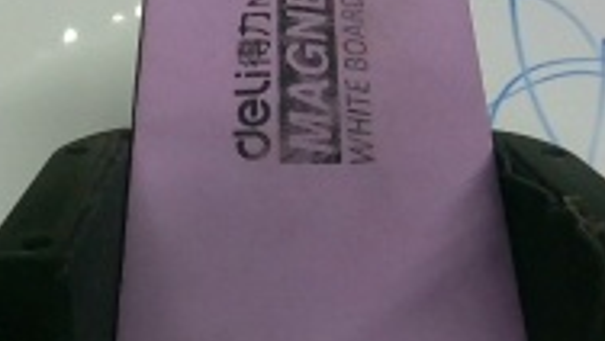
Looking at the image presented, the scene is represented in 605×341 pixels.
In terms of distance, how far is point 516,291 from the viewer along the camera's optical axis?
0.085 meters

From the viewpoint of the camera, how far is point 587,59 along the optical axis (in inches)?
9.77

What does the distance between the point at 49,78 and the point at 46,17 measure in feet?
0.087

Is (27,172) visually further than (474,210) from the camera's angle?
Yes

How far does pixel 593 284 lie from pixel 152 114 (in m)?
0.055

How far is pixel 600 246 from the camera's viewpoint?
7.2 cm

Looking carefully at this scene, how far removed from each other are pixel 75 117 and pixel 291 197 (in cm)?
13.6

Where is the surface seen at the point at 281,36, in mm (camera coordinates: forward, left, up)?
(95, 3, 18)

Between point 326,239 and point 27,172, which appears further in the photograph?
point 27,172

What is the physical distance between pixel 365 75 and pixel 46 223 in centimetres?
4.5

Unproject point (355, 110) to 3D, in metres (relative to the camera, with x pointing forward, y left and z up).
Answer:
(0.091, -0.007, 0.008)

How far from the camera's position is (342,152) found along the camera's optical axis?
8.9 centimetres

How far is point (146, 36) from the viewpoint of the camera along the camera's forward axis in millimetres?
95

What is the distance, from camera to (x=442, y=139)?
90 millimetres

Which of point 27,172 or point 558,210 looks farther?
point 27,172

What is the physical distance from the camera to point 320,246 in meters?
0.084

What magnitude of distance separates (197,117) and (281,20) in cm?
1.8

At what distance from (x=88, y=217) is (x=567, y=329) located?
5.3 cm

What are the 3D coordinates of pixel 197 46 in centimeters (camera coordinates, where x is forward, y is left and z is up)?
(9.4, 1.4, 1.7)

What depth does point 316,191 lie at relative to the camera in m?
0.087

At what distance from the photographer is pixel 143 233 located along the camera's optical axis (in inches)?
3.34
